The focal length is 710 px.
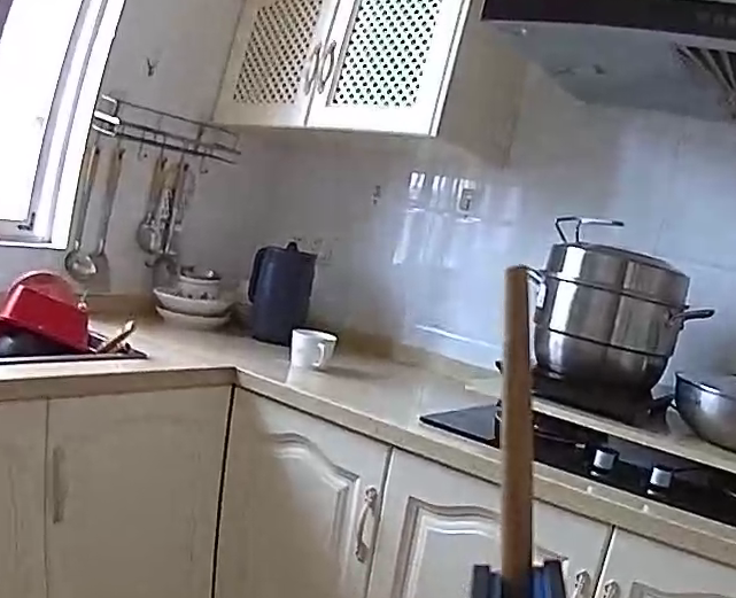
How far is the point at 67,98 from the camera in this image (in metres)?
1.661

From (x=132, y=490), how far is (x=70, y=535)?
15.4 cm

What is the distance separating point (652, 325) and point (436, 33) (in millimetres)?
811

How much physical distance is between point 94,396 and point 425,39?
102.3 centimetres

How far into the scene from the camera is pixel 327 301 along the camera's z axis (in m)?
2.064

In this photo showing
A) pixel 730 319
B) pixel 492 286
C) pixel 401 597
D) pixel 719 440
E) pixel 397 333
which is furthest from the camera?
pixel 397 333

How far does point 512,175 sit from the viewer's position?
1726 millimetres

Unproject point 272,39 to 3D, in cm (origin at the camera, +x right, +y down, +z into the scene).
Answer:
(-28.1, -71.2, 184.4)

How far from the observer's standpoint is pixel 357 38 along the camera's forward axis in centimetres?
166.6

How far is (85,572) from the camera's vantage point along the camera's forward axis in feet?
3.901

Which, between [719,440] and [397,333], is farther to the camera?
[397,333]

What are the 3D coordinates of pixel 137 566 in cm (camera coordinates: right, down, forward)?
(-48.0, 50.7, 128.9)

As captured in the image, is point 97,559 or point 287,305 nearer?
point 97,559

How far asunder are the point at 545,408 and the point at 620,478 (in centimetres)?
17.8

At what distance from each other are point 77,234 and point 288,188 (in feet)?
2.329

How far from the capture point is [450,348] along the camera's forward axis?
1.808m

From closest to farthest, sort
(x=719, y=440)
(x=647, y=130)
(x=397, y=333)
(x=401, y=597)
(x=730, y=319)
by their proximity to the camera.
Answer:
(x=719, y=440), (x=401, y=597), (x=730, y=319), (x=647, y=130), (x=397, y=333)

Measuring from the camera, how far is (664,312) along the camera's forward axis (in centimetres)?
119.5

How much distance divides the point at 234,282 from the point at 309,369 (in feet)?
2.026

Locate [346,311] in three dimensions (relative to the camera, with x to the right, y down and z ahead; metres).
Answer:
(-0.062, 0.035, 2.018)

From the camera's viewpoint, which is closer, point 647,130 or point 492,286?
point 647,130

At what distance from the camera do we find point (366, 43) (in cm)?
164.5

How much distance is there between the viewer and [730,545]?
0.847 meters
